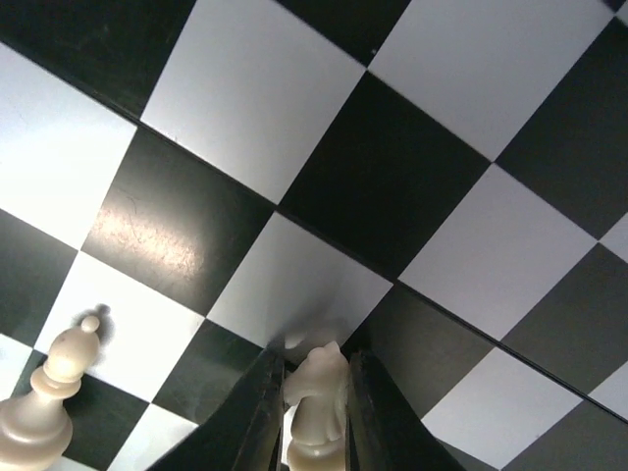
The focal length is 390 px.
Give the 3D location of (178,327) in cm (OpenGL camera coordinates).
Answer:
(-3.2, -2.2, -9.1)

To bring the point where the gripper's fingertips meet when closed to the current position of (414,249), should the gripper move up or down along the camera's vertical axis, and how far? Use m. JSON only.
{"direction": "up", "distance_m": 0.029}

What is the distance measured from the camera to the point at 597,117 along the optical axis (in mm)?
74

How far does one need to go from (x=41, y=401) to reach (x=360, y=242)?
81mm

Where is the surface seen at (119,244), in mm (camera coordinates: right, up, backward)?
(-43, -2, -84)

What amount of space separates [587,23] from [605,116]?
18mm

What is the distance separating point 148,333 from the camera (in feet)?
0.302

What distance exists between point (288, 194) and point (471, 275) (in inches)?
1.77

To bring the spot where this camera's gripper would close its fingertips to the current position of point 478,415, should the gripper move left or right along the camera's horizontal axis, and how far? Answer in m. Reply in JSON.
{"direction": "right", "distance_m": 0.043}

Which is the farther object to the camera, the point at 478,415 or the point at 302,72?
the point at 478,415

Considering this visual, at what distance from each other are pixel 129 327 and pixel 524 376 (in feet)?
0.326

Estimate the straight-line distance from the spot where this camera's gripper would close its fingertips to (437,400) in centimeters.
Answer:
3.3

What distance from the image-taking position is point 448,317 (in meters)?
0.091

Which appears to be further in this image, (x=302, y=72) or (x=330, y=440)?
(x=330, y=440)

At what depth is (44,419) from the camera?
0.087 metres

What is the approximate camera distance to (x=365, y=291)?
88 mm

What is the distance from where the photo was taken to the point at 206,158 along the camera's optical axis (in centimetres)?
7.7

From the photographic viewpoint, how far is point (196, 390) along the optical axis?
98mm

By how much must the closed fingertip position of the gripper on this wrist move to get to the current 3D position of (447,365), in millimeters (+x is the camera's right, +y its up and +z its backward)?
(32, 0, 0)

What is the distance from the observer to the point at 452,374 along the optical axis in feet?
0.318

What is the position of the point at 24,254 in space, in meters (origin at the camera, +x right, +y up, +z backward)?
(-0.065, -0.005, -0.085)

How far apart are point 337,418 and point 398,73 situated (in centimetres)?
8.0

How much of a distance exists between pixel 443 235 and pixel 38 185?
3.39 inches

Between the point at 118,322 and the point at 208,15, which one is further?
the point at 118,322

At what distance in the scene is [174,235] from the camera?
0.083m
